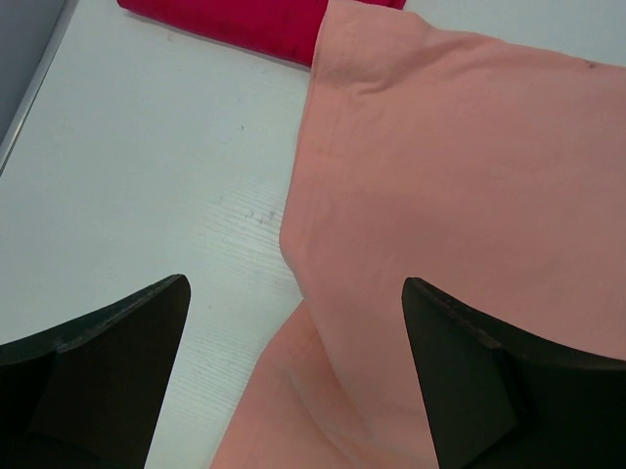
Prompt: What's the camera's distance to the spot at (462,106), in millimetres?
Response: 316

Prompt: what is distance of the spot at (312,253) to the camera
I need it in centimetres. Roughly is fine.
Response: 31

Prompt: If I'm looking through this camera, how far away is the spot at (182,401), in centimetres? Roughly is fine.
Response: 30

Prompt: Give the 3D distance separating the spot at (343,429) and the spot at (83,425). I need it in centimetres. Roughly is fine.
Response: 25

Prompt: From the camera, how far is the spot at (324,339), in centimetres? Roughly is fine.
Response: 30

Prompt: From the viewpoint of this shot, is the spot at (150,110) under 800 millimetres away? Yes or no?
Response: Yes

